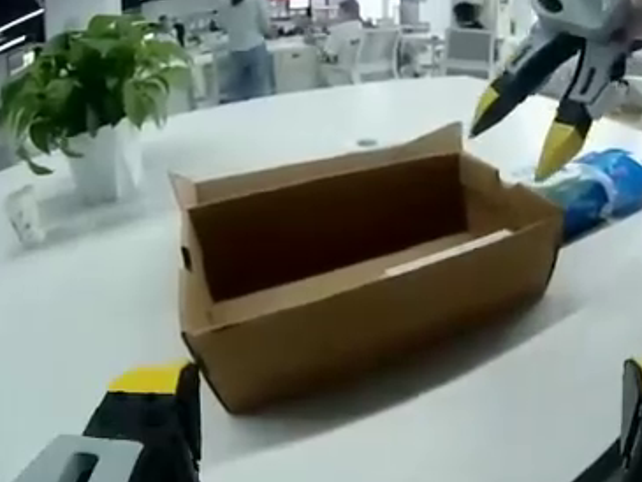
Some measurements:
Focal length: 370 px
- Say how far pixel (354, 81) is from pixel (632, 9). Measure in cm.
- Around 283.4 cm.
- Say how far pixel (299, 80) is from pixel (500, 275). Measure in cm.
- Around 324.6 cm.
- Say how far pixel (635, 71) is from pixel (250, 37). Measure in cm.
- Around 453.4 cm.
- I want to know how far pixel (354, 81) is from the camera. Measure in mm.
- I'd estimate 2796 mm.
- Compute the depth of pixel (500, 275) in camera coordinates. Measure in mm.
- The camera is 255 mm from pixel (500, 275).
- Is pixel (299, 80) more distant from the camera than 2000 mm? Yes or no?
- yes
